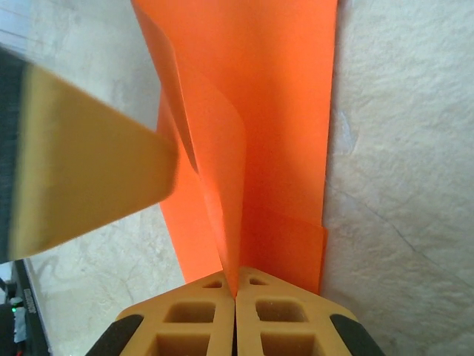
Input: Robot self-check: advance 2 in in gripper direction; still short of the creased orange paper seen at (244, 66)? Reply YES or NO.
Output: NO
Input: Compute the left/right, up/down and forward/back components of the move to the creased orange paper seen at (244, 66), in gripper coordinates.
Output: right: 0.1 in, up: 2.4 in, forward: 1.5 in
